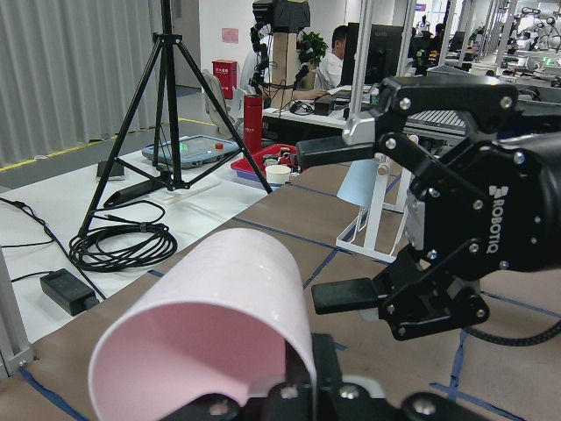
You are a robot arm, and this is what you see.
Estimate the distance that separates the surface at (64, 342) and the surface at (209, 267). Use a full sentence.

The distance from the surface at (64, 342) to the surface at (209, 267) is 47.2 centimeters.

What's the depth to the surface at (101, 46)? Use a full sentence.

The range from the camera to the surface at (101, 46) is 377.0 centimeters.

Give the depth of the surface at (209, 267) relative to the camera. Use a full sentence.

The camera sees the surface at (209, 267) at a depth of 14.4 centimeters.

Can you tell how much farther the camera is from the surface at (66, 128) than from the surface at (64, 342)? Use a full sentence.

The difference in camera distance, the surface at (66, 128) minus the surface at (64, 342), is 313.3 centimeters.

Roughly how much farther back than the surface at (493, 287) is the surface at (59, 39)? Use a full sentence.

The additional distance from the camera to the surface at (59, 39), beyond the surface at (493, 287), is 272.3 centimeters.

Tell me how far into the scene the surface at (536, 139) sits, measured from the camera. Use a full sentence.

The camera sees the surface at (536, 139) at a depth of 21.1 centimeters.

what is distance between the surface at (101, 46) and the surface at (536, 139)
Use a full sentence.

Measured point to point, the surface at (101, 46) and the surface at (536, 139) are 427.0 centimeters apart.

